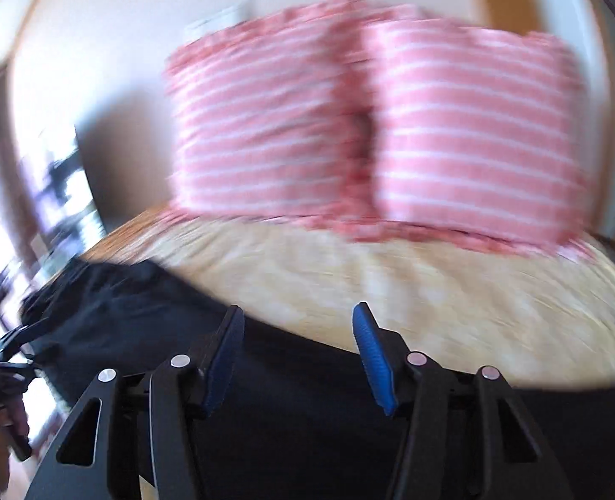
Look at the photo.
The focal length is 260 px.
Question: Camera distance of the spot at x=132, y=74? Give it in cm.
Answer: 55.3

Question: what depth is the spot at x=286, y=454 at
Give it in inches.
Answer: 6.1

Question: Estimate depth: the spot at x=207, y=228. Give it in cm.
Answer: 54.0

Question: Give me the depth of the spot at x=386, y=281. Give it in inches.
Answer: 12.7

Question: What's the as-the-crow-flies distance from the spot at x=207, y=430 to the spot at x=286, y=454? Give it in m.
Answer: 0.073

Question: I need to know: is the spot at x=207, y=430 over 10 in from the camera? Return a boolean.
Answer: False

